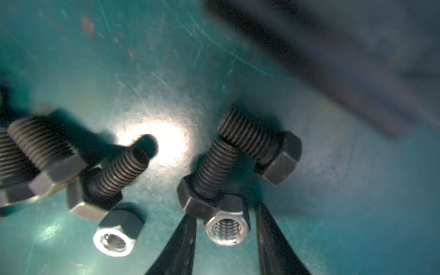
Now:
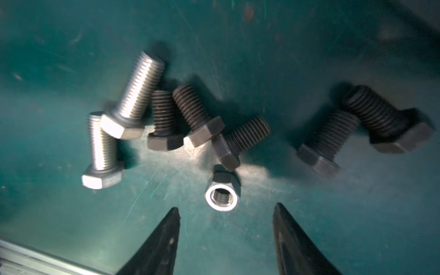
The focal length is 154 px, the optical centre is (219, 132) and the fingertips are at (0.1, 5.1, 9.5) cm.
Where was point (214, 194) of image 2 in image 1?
[106, 238]
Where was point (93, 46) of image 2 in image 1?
out of view
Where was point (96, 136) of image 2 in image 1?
out of view
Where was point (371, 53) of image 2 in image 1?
[242, 69]
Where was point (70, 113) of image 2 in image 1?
out of view
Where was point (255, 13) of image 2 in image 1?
[96, 25]
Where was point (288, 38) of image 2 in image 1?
[144, 54]
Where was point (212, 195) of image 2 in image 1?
[105, 240]
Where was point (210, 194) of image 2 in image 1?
[101, 240]
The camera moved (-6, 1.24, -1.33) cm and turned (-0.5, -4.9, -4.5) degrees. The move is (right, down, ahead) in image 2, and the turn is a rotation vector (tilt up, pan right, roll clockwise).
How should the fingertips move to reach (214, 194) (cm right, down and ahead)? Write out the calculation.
Same point in image 1: (106, 238)
Lens distortion: small
Without the rotation = (106, 238) rotated by (0.5, 4.9, 4.5) degrees = (118, 222)
Parallax in x = 118 - 214 = -96 px
Pixels from centre = 118 - 219 = -101 px
Depth = (focal length * move right - pixels from centre * move ahead) / parallax = (154 * (-6) - (-101) * (-1.33)) / (-96) = (-924 - 134.33) / (-96) = -1058.33 / (-96) = 11.0 cm
Right of the camera: about -0.3 cm
Down from the camera: about 4.1 cm
Offset = (right, down, depth) - fingertips = (-0.3, 4.1, 11.0) - (0.1, 5.1, 9.5) = (-0.4, -1.0, 1.5) cm
Between the fingers? no
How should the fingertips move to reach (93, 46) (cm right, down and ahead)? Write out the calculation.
Same point in image 1: out of view, so can't triangulate
Depth by eye: about 9.8 cm
Right of the camera: about -8.0 cm
Down from the camera: about -5.1 cm
Offset = (right, down, depth) - fingertips = (-8.0, -5.1, 9.8) - (0.1, 5.1, 9.5) = (-8.1, -10.2, 0.3) cm
Between the fingers? no
